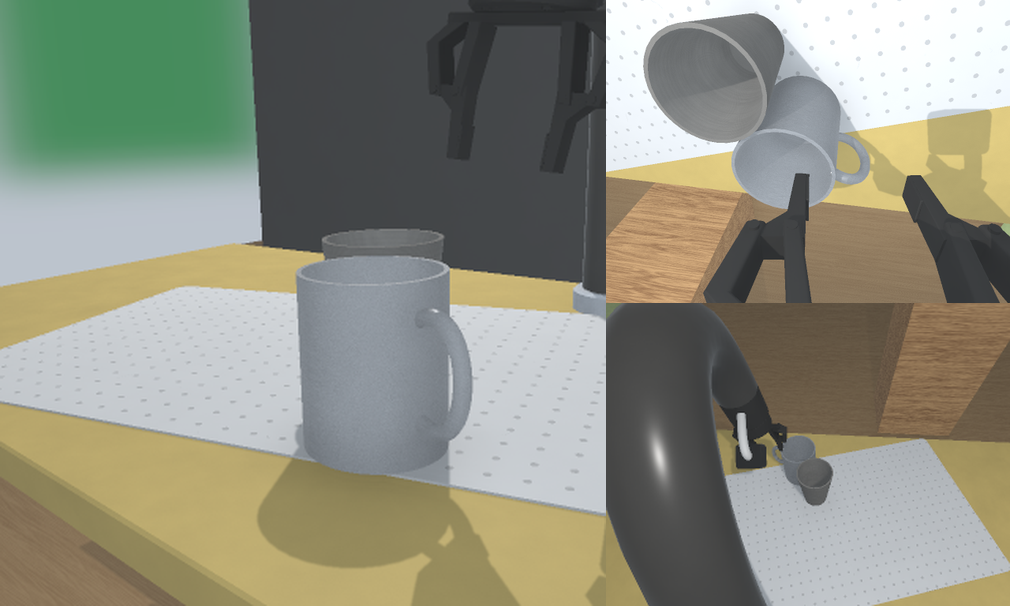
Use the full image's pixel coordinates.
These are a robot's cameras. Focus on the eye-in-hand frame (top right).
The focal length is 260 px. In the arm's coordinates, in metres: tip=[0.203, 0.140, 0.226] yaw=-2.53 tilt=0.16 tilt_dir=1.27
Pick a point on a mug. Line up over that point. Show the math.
Mug: pixel (792, 155)
Spot straight below the gripper: (854, 74)
Gap right in the picture ≈ -0.063 m
Gap up in the picture ≈ -0.091 m
Picture right, in the arm's axes = (cos(yaw), sin(yaw)) = (cos(-2.53), sin(-2.53)) = (-0.819, -0.574)
Picture up, in the arm's axes = (-sin(yaw), cos(yaw)) = (0.574, -0.819)
Move = gap right × picture right + gap up × picture up = -0.063 × (-0.819, -0.574) + (-0.091) × (0.574, -0.819) = (-0.001, 0.111) m
Goal = tip + move = (0.203, 0.140) + (-0.001, 0.111) = (0.202, 0.251) m
Distance to move = √((-0.001)² + 0.111²) = 0.111 m
Lined up before moving (within 0.02 m)? 0.111 ≥ 0.02, so no
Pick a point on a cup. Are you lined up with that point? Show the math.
Cup: pixel (715, 74)
Spot straight below the gripper: (854, 74)
Gap right in the picture ≈ -0.131 m
Gap up in the picture ≈ 0.008 m
Picture right, in the arm's axes = (cos(yaw), sin(yaw)) = (cos(-2.53), sin(-2.53)) = (-0.819, -0.574)
Picture up, in the arm's axes = (-sin(yaw), cos(yaw)) = (0.574, -0.819)
Move = gap right × picture right + gap up × picture up = -0.131 × (-0.819, -0.574) + 0.008 × (0.574, -0.819) = (0.112, 0.069) m
Goal = tip + move = (0.203, 0.140) + (0.112, 0.069) = (0.315, 0.209) m
Distance to move = √(0.112² + 0.069²) = 0.132 m
Lined up (within 0.02 m)? 0.132 ≥ 0.02, so no
